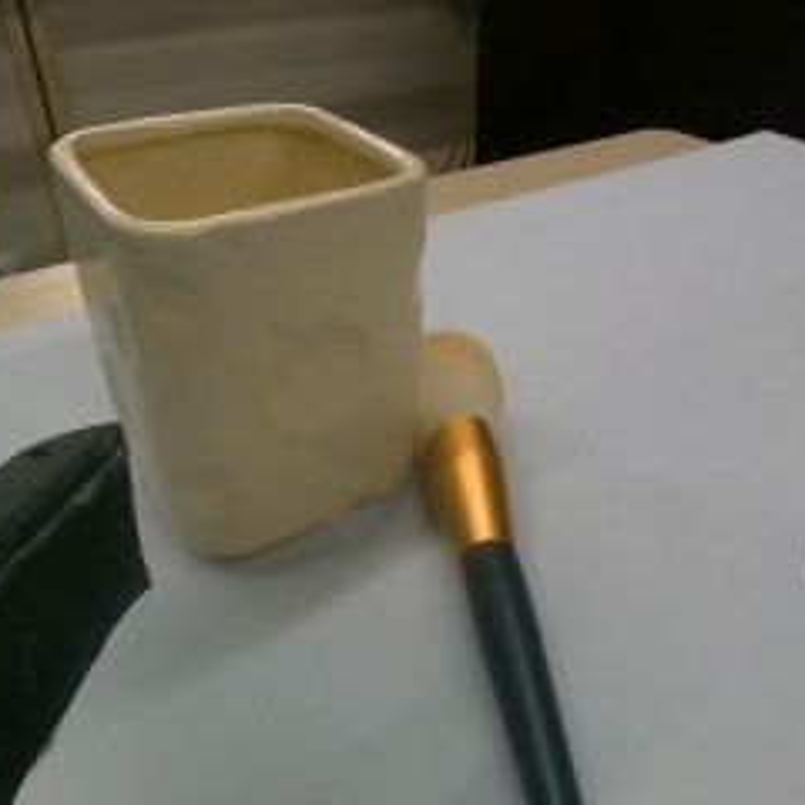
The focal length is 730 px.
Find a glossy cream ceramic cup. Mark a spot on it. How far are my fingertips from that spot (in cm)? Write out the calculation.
Where the fingertips would meet: at (462, 450), depth: about 11.4 cm
Glossy cream ceramic cup: at (243, 316), depth: about 16.9 cm
Forward = object depth - fingertip depth = 16.9 - 11.4 = 5.5 cm
Right of the fingertips: about -4.6 cm
Down from the fingertips: about -2.7 cm
Distance = sqrt(forward^2 + right^2 + down^2) = sqrt(5.5^2 + (-4.6)^2 + (-2.7)^2) = 7.7 cm
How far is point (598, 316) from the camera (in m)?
0.345
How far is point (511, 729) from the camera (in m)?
0.171
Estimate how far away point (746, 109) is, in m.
1.122
